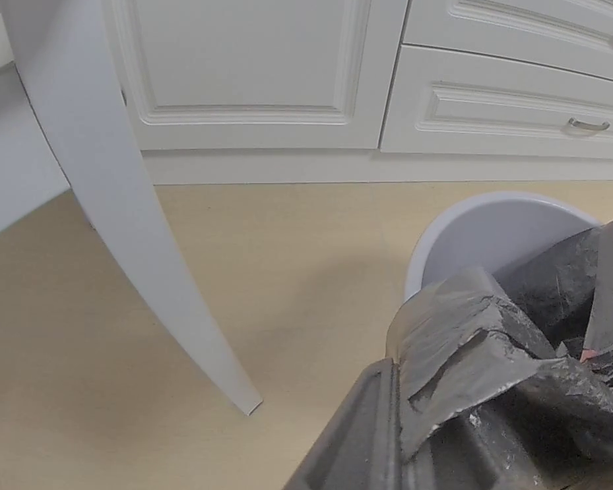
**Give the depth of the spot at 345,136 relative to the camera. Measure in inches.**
Approximately 19.5 in.

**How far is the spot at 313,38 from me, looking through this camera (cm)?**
Somewhere near 37.4 cm.

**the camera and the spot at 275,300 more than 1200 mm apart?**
no

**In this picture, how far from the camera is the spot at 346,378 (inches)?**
It's about 16.0 in away.

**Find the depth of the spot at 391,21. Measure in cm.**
Estimated at 35.0 cm.

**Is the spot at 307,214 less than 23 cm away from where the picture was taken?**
no

